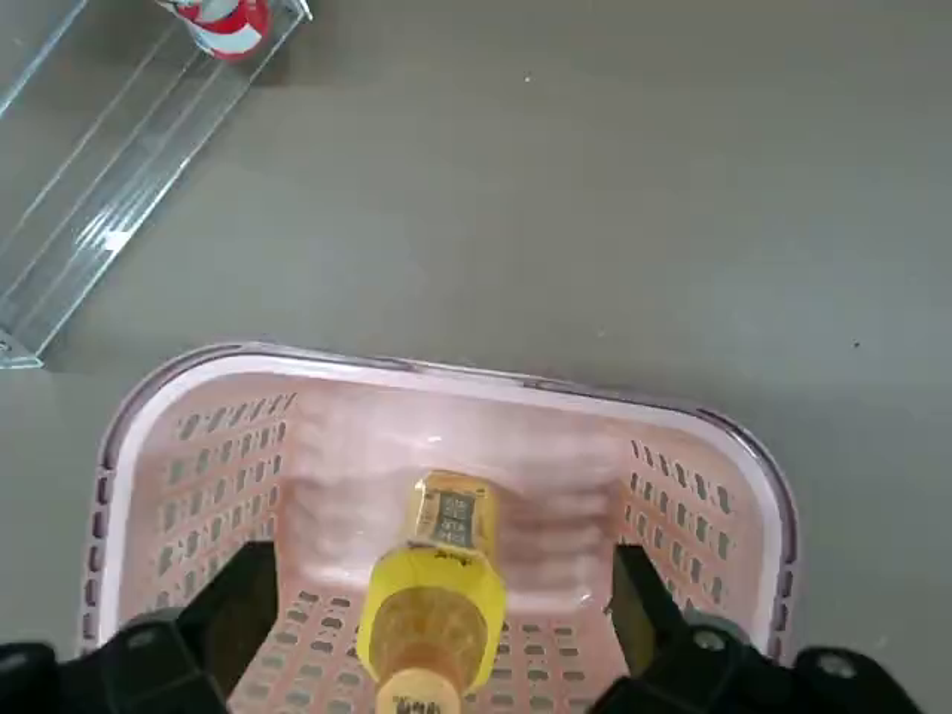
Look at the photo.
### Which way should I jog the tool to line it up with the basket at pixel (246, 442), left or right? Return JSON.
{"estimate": "left"}

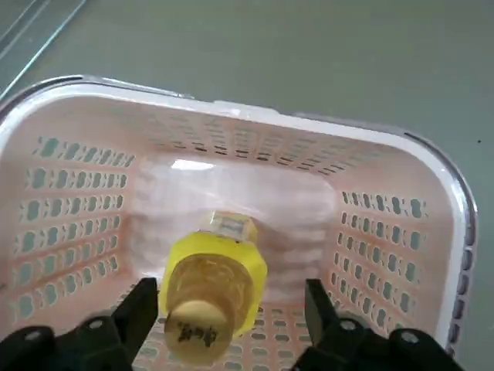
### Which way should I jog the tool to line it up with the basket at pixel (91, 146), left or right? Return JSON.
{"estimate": "left"}

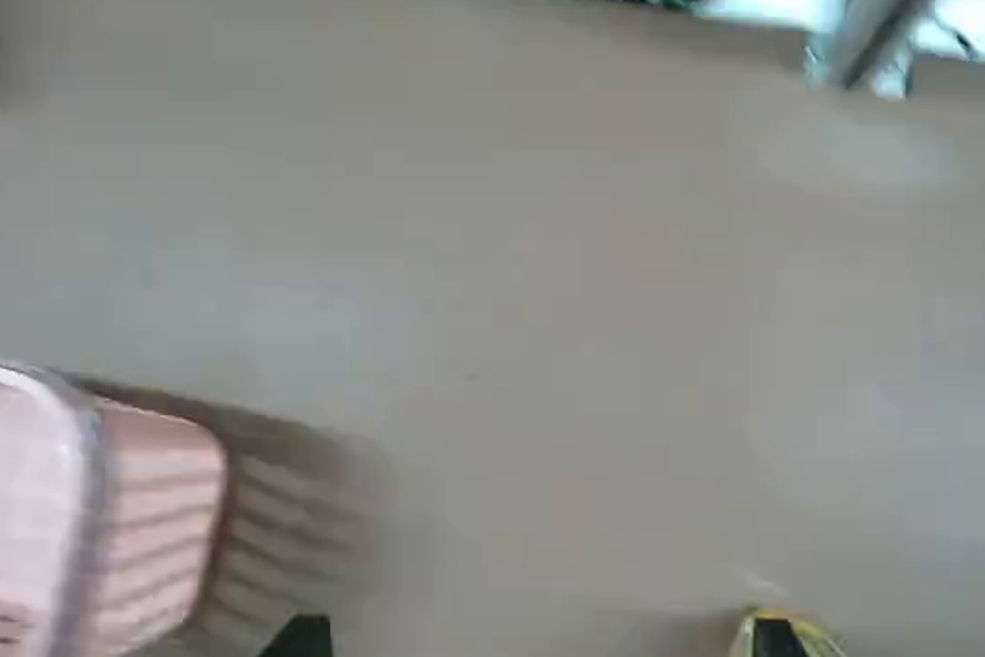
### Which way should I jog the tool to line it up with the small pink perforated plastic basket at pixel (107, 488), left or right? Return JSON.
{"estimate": "left"}

